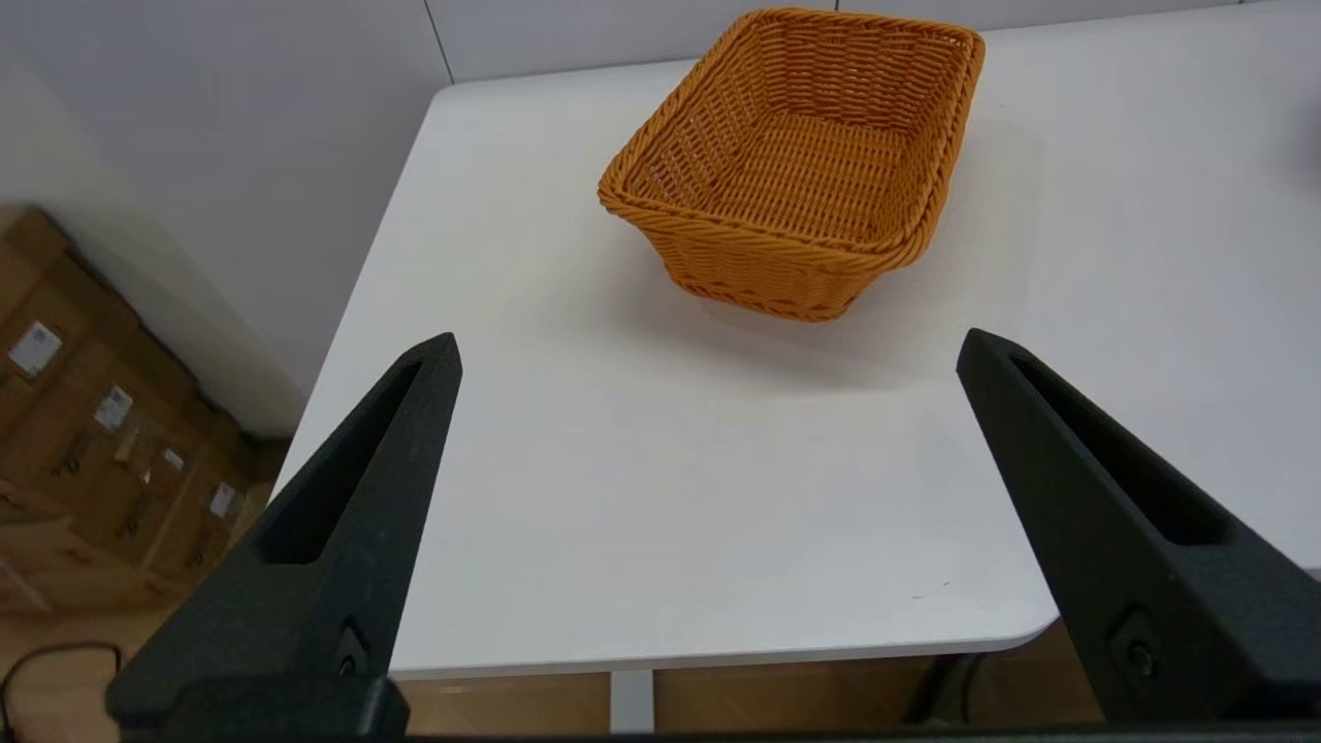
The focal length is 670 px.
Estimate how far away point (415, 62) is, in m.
0.659
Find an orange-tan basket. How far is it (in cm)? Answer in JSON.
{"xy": [800, 155], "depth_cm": 54.0}
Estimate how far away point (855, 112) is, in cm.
55.7
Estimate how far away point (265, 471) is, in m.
1.269
